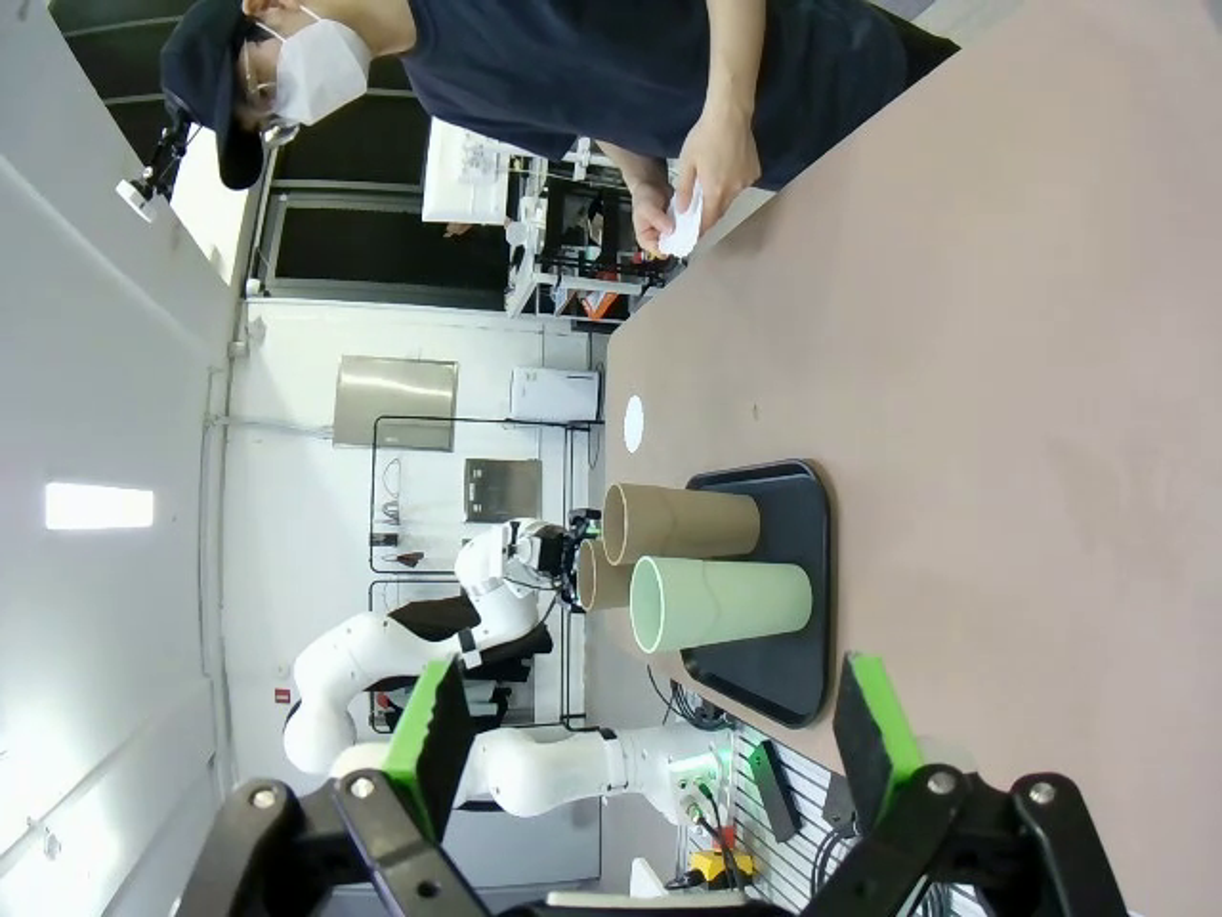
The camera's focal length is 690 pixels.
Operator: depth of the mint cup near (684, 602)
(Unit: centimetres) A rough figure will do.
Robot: 58
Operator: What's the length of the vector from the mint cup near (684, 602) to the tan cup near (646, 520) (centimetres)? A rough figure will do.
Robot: 12
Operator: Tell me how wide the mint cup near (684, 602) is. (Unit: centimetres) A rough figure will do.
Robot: 7
